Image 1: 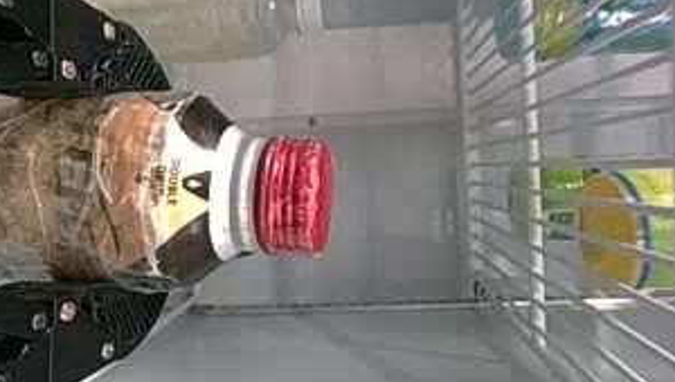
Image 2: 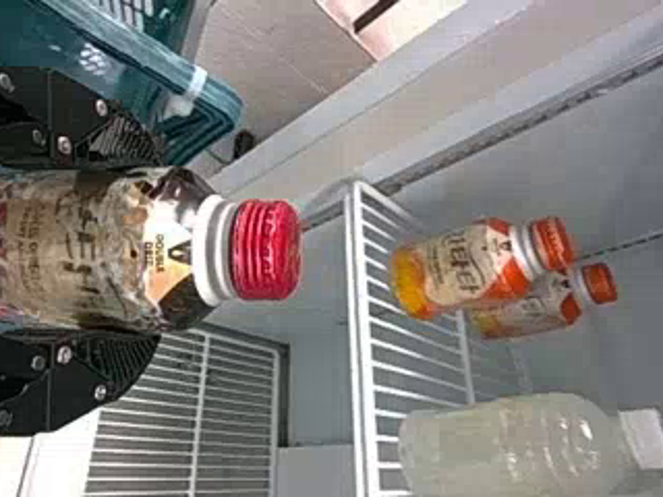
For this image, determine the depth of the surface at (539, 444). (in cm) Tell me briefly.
Looks like 27.2 cm.
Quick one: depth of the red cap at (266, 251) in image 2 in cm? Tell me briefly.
Roughly 16.1 cm from the viewpoint.
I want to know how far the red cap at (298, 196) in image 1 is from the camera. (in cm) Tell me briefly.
14.7 cm.
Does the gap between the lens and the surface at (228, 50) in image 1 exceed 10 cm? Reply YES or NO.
YES
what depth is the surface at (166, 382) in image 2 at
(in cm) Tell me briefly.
Approximately 68.5 cm.
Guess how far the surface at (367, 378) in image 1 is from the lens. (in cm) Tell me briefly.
31.1 cm, roughly.
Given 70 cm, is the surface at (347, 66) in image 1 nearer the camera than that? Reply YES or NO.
YES
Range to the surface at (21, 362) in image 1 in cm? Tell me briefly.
Looks like 11.6 cm.
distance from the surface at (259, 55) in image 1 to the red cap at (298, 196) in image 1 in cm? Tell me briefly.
Just about 22.7 cm.
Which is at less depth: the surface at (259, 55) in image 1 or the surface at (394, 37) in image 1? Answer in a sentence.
That's the surface at (259, 55) in image 1.
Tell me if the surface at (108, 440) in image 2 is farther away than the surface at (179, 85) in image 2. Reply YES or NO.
YES
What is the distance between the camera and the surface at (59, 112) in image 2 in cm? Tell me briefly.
About 12.3 cm.
